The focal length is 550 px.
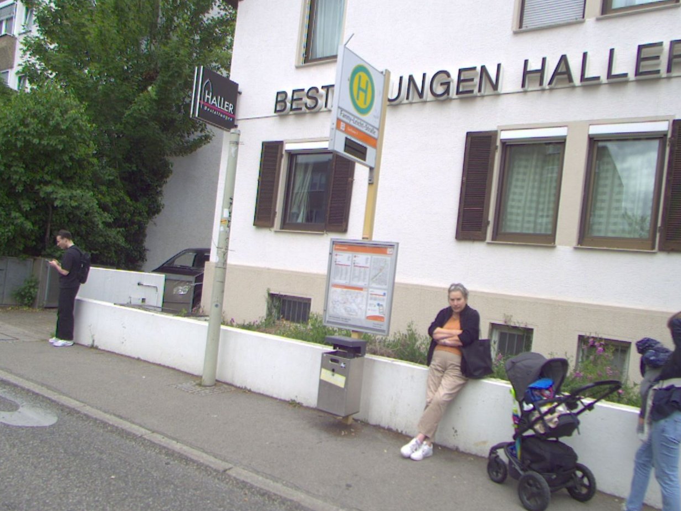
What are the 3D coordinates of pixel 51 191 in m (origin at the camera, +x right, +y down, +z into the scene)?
(-6.08, -1.29, 11.84)

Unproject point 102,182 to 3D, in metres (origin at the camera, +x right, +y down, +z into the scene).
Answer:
(-6.13, -1.79, 14.45)

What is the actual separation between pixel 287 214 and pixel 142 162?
7304mm

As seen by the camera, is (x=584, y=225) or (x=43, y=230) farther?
(x=43, y=230)

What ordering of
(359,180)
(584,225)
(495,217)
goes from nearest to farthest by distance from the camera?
(584,225), (495,217), (359,180)

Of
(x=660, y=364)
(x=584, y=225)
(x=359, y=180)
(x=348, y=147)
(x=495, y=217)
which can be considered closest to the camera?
(x=660, y=364)

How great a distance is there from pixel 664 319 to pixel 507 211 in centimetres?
270

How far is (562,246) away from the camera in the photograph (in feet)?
25.0

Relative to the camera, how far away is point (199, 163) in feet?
63.1

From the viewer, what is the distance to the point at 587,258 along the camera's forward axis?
7.40 m

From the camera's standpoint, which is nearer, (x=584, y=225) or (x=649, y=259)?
(x=649, y=259)

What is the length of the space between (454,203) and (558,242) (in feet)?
5.65

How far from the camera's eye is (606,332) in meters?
7.10

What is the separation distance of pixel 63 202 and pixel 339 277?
894 centimetres

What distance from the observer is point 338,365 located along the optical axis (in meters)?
5.20

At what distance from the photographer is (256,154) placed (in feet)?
36.7

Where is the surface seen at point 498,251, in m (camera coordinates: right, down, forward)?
(2.37, -0.05, 8.13)

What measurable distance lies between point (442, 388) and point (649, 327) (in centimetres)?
356

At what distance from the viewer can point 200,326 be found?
718cm

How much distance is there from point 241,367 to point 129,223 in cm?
1097

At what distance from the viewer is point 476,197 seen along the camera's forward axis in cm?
833

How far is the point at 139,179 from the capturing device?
636 inches

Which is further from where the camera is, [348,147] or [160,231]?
[160,231]
